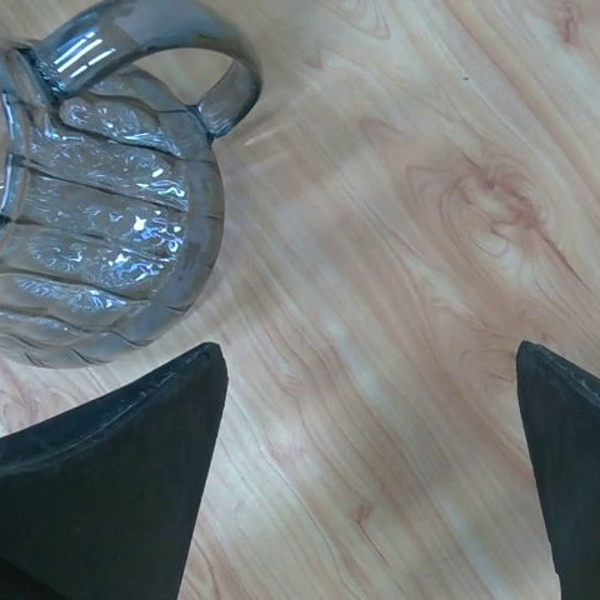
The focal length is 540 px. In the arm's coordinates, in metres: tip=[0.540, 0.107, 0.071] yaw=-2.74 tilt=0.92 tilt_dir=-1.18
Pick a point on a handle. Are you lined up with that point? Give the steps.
Handle: at (124, 30)
Where the gripper would land if lowered straight down: (354, 350)
Offset right in the picture ≈ -0.059 m
Offset up in the picture ≈ 0.088 m
Picture right, in the arm's axes = (cos(yaw), sin(yaw)) = (cos(-2.74), sin(-2.74)) = (-0.920, -0.391)
Picture up, in the arm's axes = (-sin(yaw), cos(yaw)) = (0.391, -0.920)
Move = offset right · picture right + offset up · picture up = -0.059 · (-0.920, -0.391) + 0.088 · (0.391, -0.920) = (0.089, -0.058) m
New position = tip + move = (0.540, 0.107) + (0.089, -0.058) = (0.629, 0.049) m
Distance to move = √(0.089² + (-0.058)²) = 0.106 m
Lined up (within 0.02 m)? 0.106 ≥ 0.02, so no
